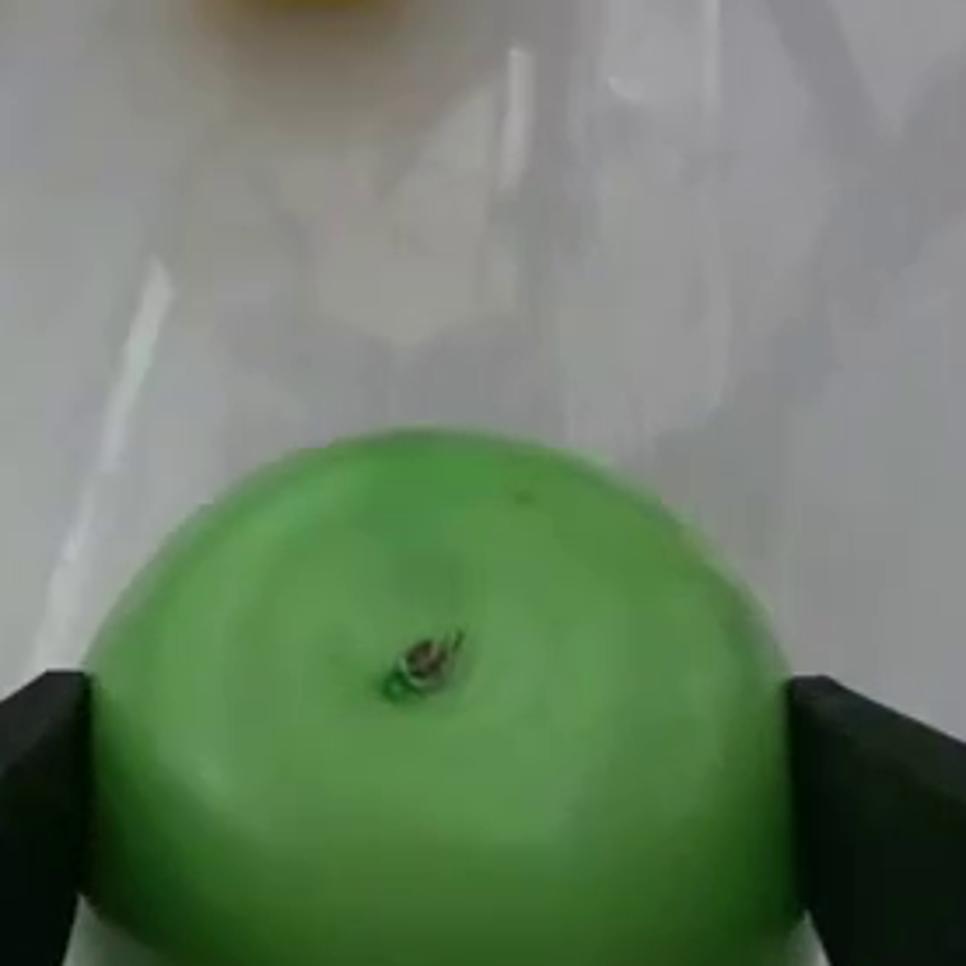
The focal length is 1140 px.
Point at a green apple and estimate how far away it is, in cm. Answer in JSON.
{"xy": [428, 778], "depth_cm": 8.5}
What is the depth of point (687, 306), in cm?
21.0
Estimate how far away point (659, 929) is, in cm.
8.3
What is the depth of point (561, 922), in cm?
8.1
